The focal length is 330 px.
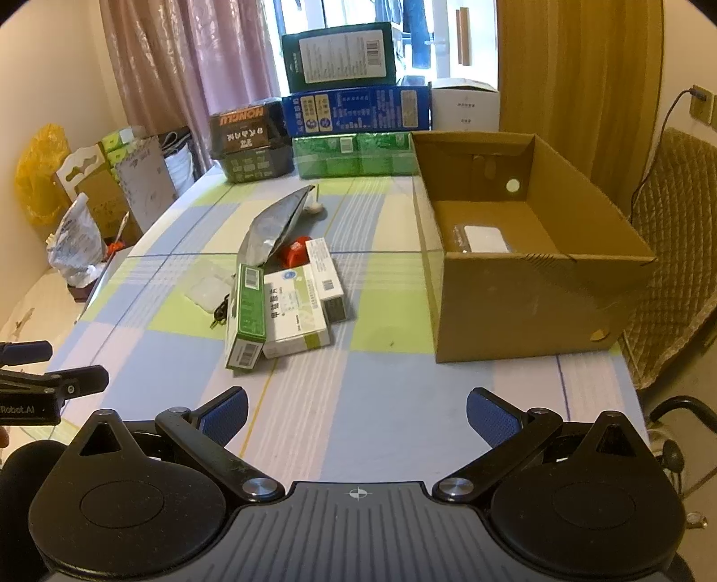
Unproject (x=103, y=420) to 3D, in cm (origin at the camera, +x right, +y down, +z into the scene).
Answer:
(-6.7, 2.9, 6.6)

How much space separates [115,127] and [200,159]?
2.444 feet

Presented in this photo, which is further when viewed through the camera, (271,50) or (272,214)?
(271,50)

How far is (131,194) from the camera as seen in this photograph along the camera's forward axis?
3.464ft

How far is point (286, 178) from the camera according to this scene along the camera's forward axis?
2.247ft

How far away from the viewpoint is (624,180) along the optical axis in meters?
0.696

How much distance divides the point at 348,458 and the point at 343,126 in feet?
1.864

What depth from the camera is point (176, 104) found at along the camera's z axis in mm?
1375

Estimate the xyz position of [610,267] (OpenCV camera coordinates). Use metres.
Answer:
(0.213, -0.035, 0.223)

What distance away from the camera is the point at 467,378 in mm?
308

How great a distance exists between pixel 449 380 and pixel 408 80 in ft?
1.868

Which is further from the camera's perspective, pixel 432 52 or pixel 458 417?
pixel 432 52

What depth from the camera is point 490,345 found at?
0.989 feet

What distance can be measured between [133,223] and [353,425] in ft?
4.208

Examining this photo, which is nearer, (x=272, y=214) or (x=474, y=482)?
(x=474, y=482)

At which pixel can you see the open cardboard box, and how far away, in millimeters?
[529, 287], 246 millimeters

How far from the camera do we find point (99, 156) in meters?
1.147

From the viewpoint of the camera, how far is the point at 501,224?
484 mm
